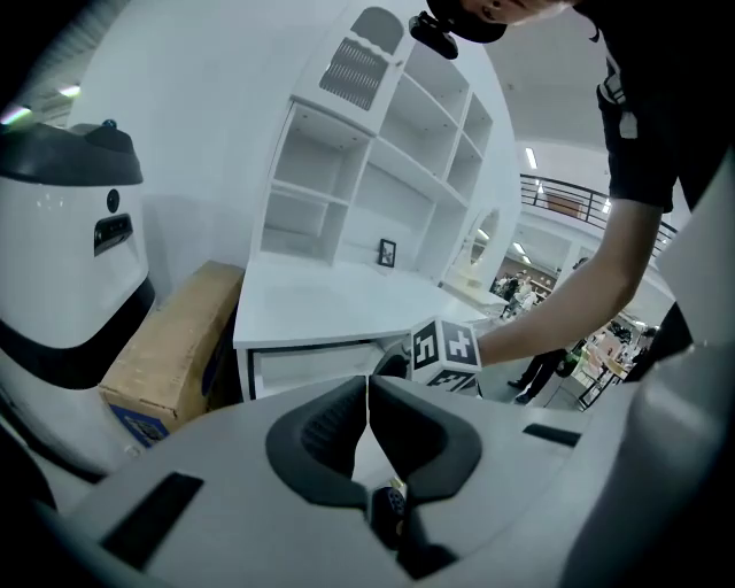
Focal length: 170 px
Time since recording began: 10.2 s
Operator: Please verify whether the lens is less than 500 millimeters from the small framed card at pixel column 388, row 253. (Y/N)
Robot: N
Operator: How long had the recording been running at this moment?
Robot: 10.2 seconds
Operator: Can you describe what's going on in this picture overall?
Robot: A fisheye view looks past a pair of dark gripper jaws toward a desk with a tall hutch of shelves. A person in dark clothing reaches in from the right, near a cube printed with black-and-white markers. A cardboard box and a rounded machine stand on the left, and more people and furniture can be seen in the background.
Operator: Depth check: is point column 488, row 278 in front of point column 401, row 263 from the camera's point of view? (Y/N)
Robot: N
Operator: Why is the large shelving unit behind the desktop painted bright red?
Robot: The shelving unit is actually white, not red.
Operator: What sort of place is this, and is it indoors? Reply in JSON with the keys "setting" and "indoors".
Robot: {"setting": "large open room with a desk and shelving unit", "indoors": true}
